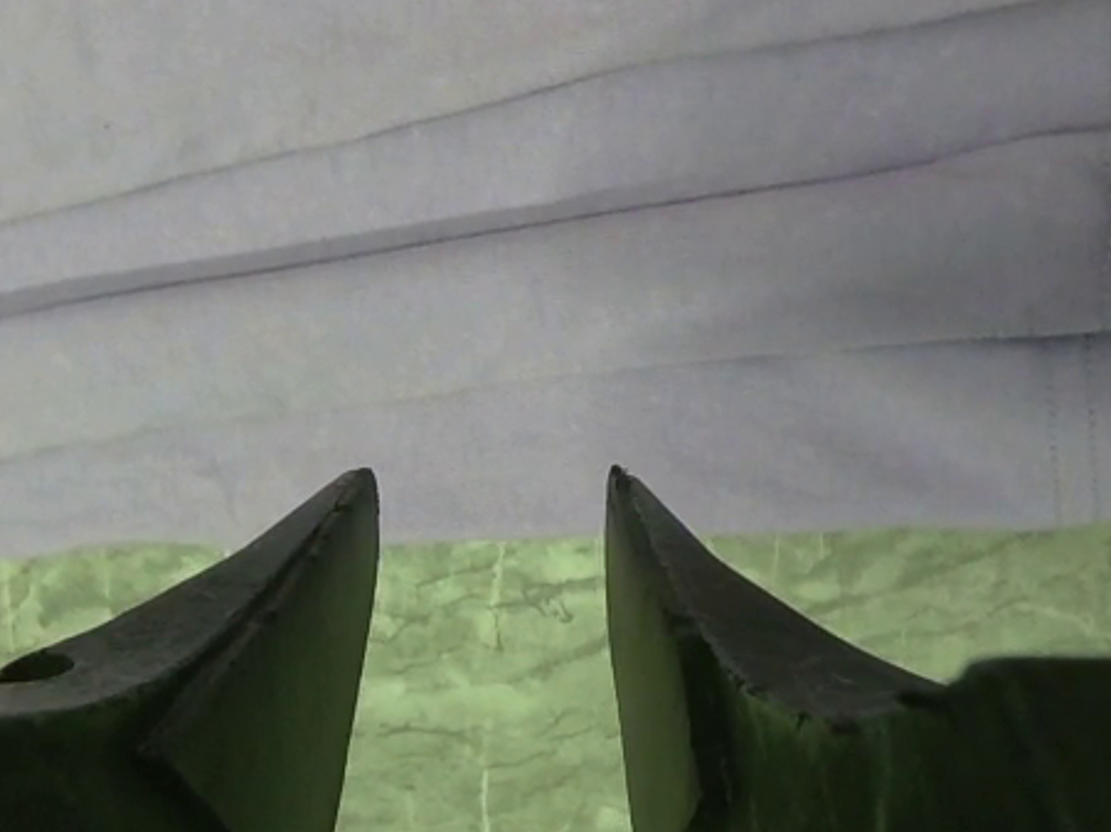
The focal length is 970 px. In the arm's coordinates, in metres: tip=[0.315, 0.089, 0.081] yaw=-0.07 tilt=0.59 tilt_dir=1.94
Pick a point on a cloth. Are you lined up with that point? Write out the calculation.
Cloth: pixel (45, 1)
Going straight down, the gripper lands at: (589, 354)
Gap right in the image ~ -0.126 m
Gap up in the image ~ 0.075 m
Image right, in the arm's axes = (cos(yaw), sin(yaw)) = (cos(-0.07), sin(-0.07)) = (0.998, -0.070)
Image up, in the arm's axes = (-sin(yaw), cos(yaw)) = (0.070, 0.998)
Move = gap right * image right + gap up * image up = -0.126 * (0.998, -0.070) + 0.075 * (0.070, 0.998) = (-0.120, 0.084) m
Target = tip + move = (0.315, 0.089) + (-0.120, 0.084) = (0.195, 0.173) m
Length of the move = sqrt((-0.120)**2 + 0.084**2) = 0.146 m
Lined up (within 0.02 m)? 0.146 >= 0.02, so no
